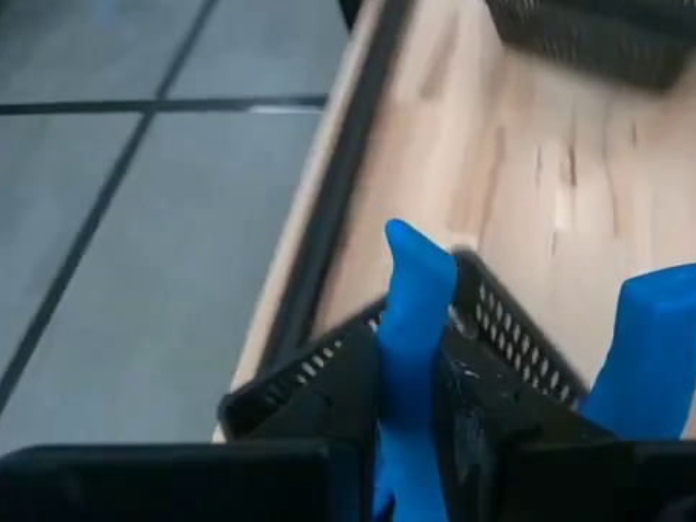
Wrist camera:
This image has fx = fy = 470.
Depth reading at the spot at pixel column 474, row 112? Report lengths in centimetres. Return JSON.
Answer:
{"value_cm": 34.8}
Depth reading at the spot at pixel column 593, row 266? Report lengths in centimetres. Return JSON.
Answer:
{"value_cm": 26.9}
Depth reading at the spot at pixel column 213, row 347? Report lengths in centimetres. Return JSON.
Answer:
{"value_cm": 134.8}
